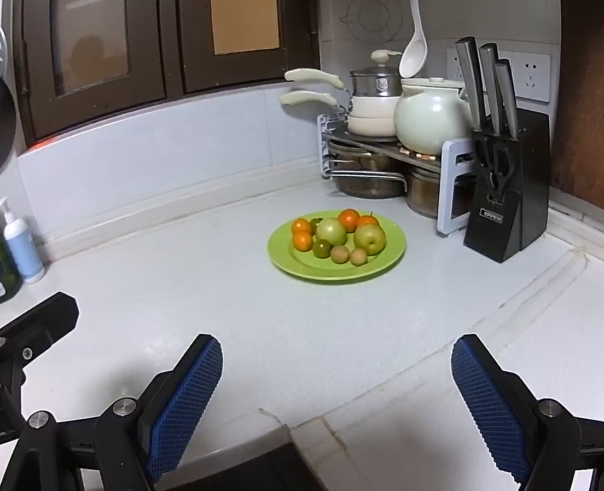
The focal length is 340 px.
Which sits closer to the camera, the green plate @ (289, 269) or the spot at (508, 365), in this frame?
Answer: the spot at (508, 365)
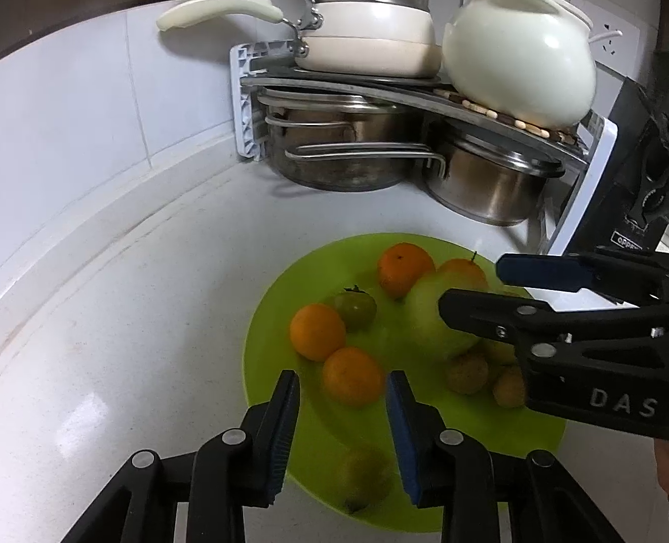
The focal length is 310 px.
Which sits closer to the camera, the bench @ (93, 362) or the spot at (520, 338), in this frame?
Answer: the spot at (520, 338)
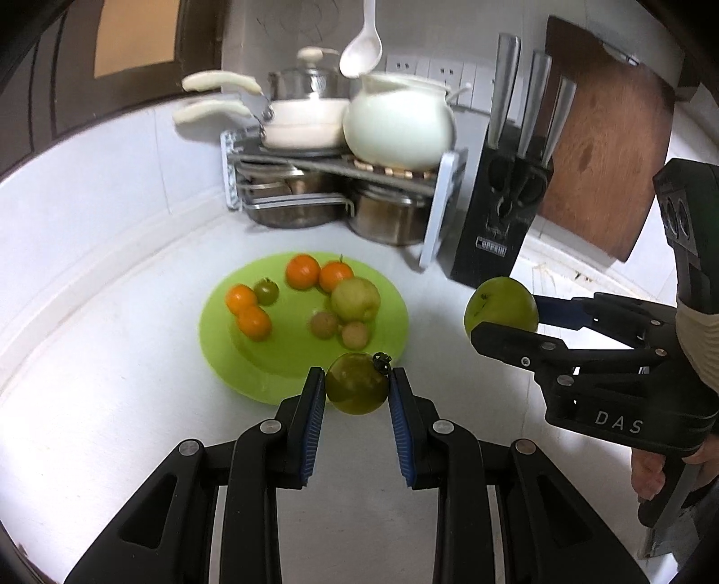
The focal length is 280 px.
Which sits closer to the camera, the green plate @ (216, 333) or the spot at (575, 341), in this frame?
Answer: the green plate @ (216, 333)
